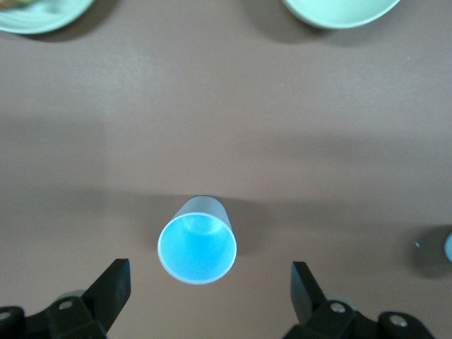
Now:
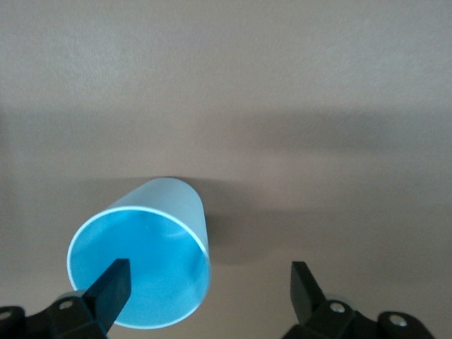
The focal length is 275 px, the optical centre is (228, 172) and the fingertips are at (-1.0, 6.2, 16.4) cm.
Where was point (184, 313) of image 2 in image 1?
[214, 276]
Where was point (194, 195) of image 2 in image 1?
[224, 209]
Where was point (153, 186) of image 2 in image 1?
[199, 201]
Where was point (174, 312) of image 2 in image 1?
[207, 276]
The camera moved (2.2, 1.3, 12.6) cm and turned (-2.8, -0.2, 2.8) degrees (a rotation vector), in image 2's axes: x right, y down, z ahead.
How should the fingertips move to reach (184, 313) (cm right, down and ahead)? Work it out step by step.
Match in image 1: (214, 276)
Lens distortion: small
Without the rotation = (214, 276) rotated by (2.8, 0.2, -2.8) degrees = (220, 261)
Parallax in y = 261 - 313 = -52 px
Pixels from centre = 261 - 172 = 89 px
Depth = (focal length * move down - pixels from centre * move ahead) / parallax = (275 * 1.3 - 89 * 12.6) / (-52) = (357.5 - 1121.4) / (-52) = -763.9 / (-52) = 14.7 cm
Right of the camera = (x - centre x) * depth / focal length = (184 - 228) * 14.7 / 275 = -2.4 cm
Down from the camera = (y - centre y) * depth / focal length = (313 - 172) * 14.7 / 275 = 7.5 cm
Offset = (right, down, depth) - fingertips = (-2.4, 7.5, 14.7) - (-1.0, 6.2, 16.4) = (-1.4, 1.3, -1.7) cm
Would the fingertips close on that exact spot? maybe
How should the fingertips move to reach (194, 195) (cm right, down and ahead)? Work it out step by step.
Match in image 1: (224, 209)
Lens distortion: small
Without the rotation = (224, 209) rotated by (2.8, 0.2, -2.8) degrees = (226, 196)
Parallax in x = 226 - 194 = 32 px
Pixels from centre = 226 - 228 = -2 px
Depth = (focal length * move right - pixels from centre * move ahead) / parallax = (275 * 2.2 - (-2) * 12.6) / 32 = (605 - (-25.2)) / 32 = 630.2 / 32 = 19.7 cm
Right of the camera = (x - centre x) * depth / focal length = (194 - 228) * 19.7 / 275 = -2.4 cm
Down from the camera = (y - centre y) * depth / focal length = (195 - 172) * 19.7 / 275 = 1.6 cm
Offset = (right, down, depth) - fingertips = (-2.4, 1.6, 19.7) - (-1.0, 6.2, 16.4) = (-1.4, -4.6, 3.3) cm
Would the fingertips close on that exact spot? no
